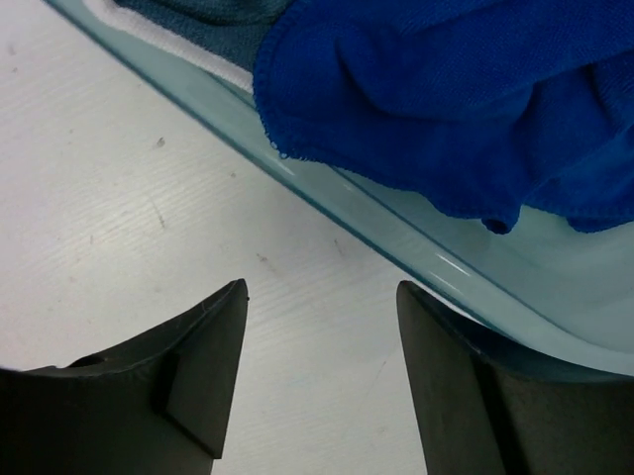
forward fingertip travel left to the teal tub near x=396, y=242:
0.053 m.
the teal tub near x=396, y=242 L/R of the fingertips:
Right.
